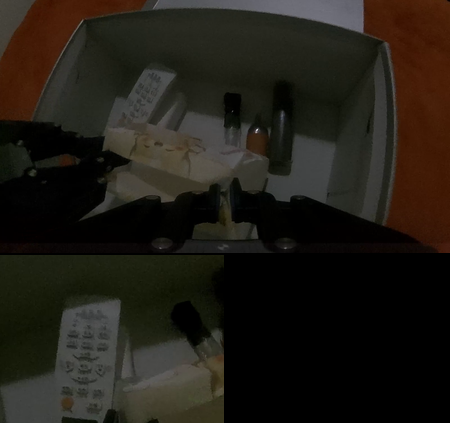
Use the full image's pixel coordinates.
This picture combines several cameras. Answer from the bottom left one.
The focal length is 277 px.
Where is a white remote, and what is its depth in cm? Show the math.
Location: (87, 355)
Opposite edges: (83, 419), (90, 297)
Size in pixels = √((90 − 83)² + (419 − 297)²) = 122 px
Actual size ≈ 9.4 cm
Distance = focal length × actual size ÷ size in pixels = 277 × 9.4 ÷ 122 = 21.3 cm
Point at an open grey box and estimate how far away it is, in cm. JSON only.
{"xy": [98, 256], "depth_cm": 20.4}
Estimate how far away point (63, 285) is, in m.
0.220
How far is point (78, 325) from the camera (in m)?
0.210
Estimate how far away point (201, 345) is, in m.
0.241
